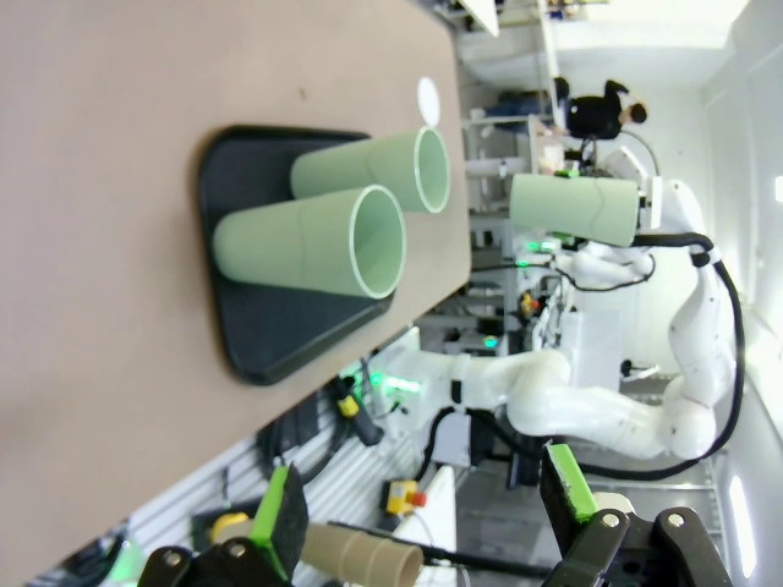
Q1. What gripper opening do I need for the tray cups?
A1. The tray cups are roughly 7.4 cm across.

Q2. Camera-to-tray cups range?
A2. Seen from the camera, the tray cups lie at a depth of 31.9 cm.

